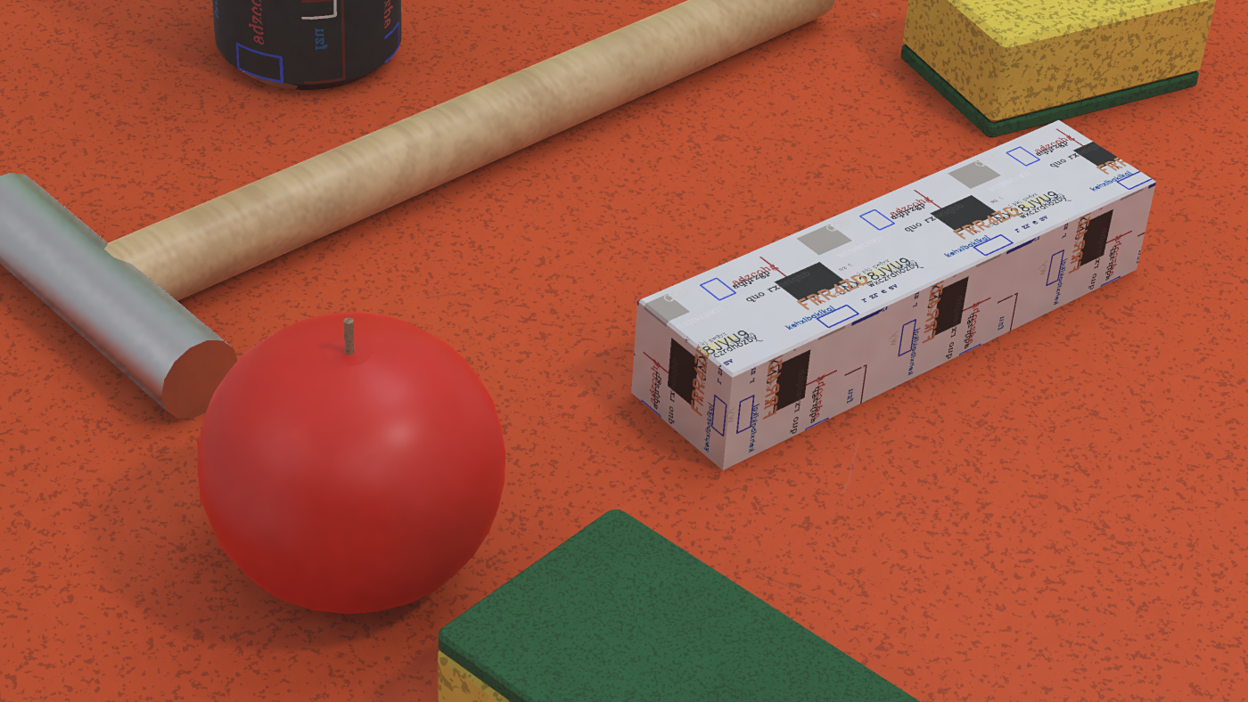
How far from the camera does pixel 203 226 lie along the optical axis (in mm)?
755

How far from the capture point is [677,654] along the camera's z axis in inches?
24.04

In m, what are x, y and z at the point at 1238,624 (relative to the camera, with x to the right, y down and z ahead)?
(0.171, 0.076, 0.674)

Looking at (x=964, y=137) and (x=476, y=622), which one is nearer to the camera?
(x=476, y=622)

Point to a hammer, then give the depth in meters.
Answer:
(339, 192), 0.782 meters

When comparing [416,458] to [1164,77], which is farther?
[1164,77]

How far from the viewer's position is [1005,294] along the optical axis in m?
0.760

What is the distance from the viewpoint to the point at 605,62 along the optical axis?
84.6 centimetres

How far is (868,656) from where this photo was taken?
0.657 meters

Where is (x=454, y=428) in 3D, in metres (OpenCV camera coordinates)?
(-0.044, 0.020, 0.625)

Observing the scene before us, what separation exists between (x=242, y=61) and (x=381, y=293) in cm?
13.4

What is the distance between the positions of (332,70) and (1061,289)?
0.877ft

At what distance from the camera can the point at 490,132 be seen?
81.6cm

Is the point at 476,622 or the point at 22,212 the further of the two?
the point at 22,212

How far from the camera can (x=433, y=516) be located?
621 millimetres

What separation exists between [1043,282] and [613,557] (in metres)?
0.205

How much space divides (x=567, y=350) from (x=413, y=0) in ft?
0.721

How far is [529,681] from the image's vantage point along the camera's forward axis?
0.600 metres
